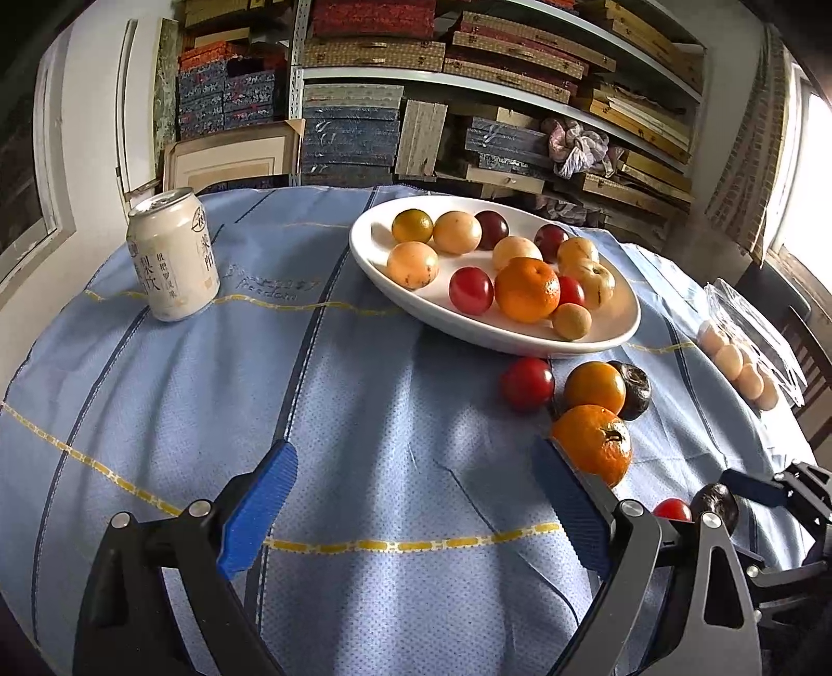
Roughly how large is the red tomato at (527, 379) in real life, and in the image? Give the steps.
Physical size: about 3.0 cm
Opposite edges: (527, 357), (527, 412)
Size in pixels = 412 - 357 = 55 px
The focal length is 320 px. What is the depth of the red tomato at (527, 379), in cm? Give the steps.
Depth = focal length * physical size / size in pixels = 320 * 3.0 / 55 = 17.5 cm
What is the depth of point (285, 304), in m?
0.218
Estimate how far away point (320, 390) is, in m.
0.168
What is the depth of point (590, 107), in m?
0.855
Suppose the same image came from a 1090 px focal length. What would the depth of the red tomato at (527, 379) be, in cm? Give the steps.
Depth = focal length * physical size / size in pixels = 1090 * 3.0 / 55 = 59.5 cm
